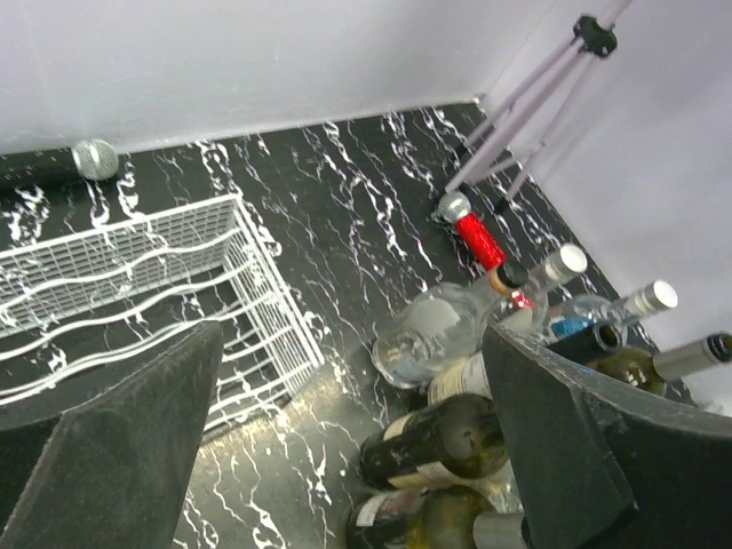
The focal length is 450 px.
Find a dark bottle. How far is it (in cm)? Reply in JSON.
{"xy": [596, 342], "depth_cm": 35.0}
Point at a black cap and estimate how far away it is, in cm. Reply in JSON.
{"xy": [511, 273], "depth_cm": 40.3}
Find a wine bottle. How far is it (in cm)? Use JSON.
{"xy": [634, 366], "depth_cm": 47.0}
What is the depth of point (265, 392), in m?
0.534
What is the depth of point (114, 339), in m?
0.502
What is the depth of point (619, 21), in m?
0.721
